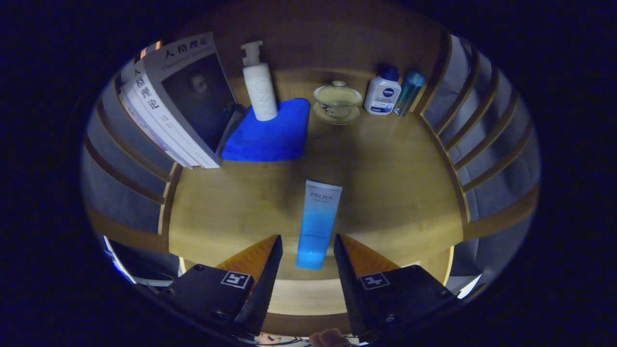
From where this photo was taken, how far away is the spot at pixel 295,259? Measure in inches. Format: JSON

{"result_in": 6.1}

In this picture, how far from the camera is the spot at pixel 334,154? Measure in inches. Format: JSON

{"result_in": 8.9}

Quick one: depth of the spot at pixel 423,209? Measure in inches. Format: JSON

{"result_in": 7.0}

